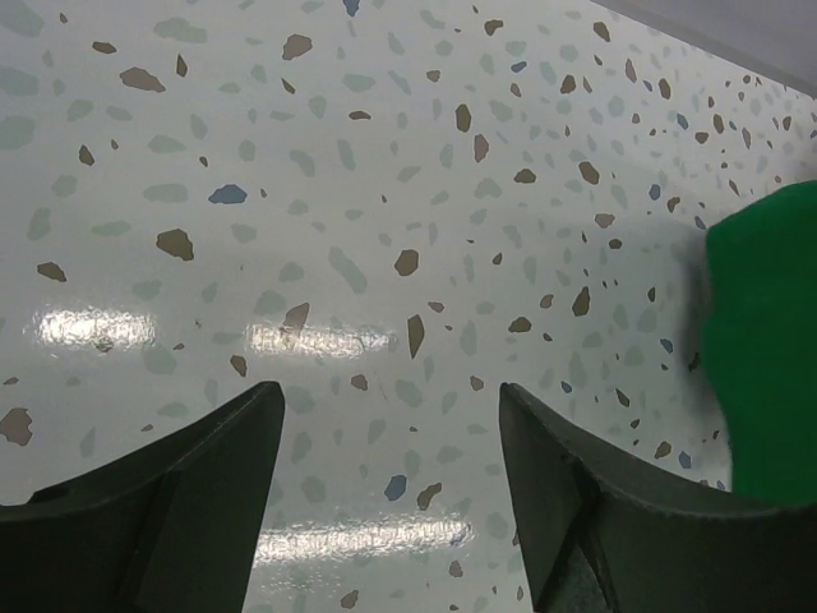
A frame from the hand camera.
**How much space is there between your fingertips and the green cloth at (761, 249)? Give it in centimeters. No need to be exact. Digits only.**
33

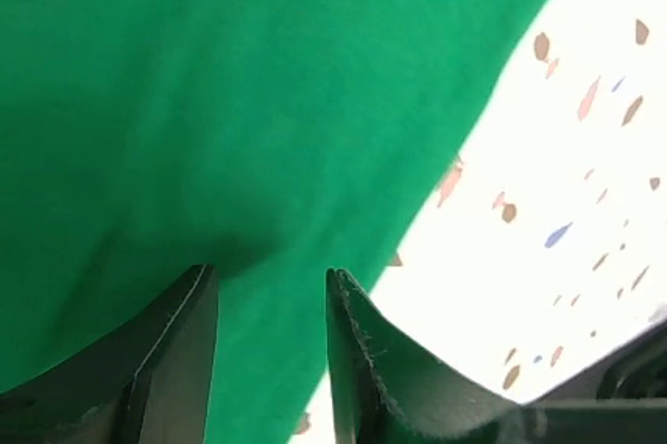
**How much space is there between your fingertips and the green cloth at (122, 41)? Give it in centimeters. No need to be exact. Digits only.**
7

